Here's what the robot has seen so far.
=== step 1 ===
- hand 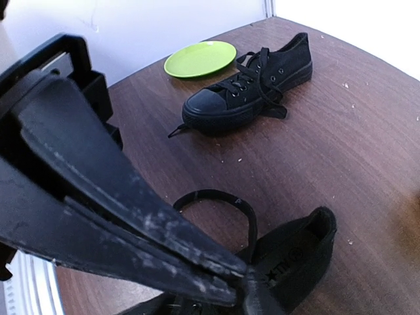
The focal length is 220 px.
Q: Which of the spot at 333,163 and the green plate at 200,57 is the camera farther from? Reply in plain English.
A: The green plate at 200,57 is deeper.
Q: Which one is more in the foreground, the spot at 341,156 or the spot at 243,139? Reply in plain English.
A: I'd say the spot at 341,156.
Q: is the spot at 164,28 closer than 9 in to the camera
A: no
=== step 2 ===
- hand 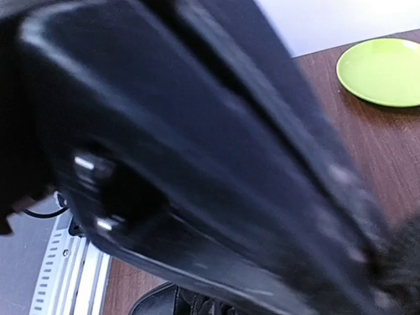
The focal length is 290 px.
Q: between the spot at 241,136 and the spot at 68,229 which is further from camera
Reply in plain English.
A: The spot at 68,229 is the more distant one.
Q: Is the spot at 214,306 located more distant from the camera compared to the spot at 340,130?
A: no
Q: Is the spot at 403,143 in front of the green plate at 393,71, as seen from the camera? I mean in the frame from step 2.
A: yes
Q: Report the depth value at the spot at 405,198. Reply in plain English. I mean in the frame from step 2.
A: Close to 8.2 in.
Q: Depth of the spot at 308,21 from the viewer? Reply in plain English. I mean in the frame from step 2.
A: I'd estimate 16.8 in.
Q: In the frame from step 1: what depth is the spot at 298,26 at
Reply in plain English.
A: It's 19.7 in away.
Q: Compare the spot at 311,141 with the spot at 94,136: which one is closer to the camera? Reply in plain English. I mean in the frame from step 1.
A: The spot at 94,136 is in front.
